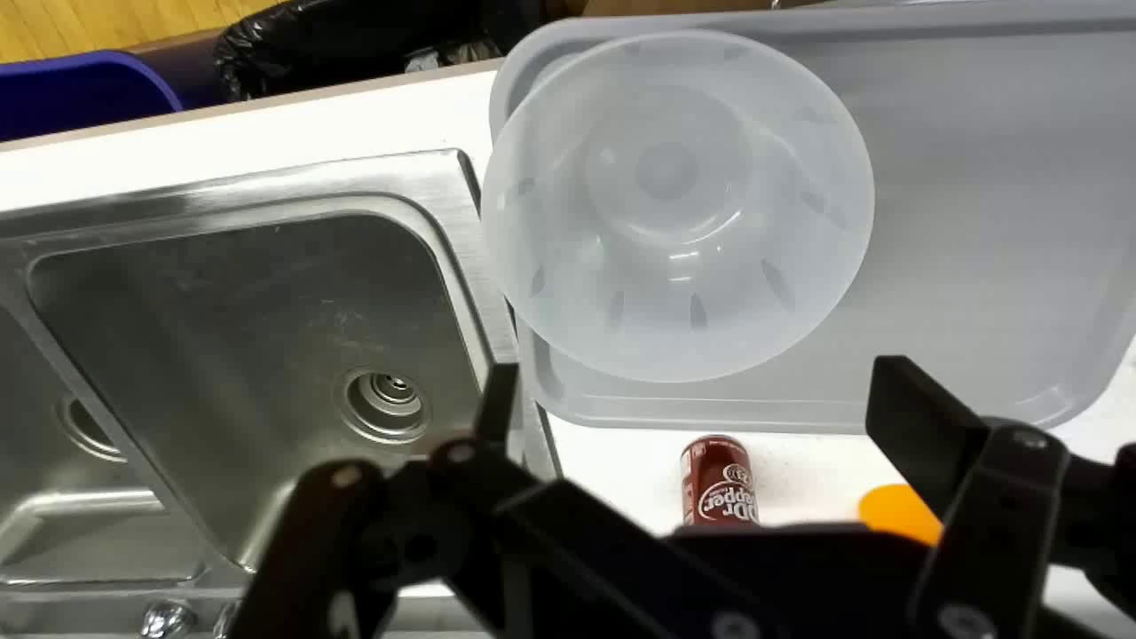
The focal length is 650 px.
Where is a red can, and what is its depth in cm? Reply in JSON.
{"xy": [720, 502], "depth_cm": 47.9}
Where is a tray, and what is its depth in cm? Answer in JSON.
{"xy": [983, 87], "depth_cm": 36.5}
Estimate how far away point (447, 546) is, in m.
0.107
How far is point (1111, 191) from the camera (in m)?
0.390
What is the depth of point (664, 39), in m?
0.325
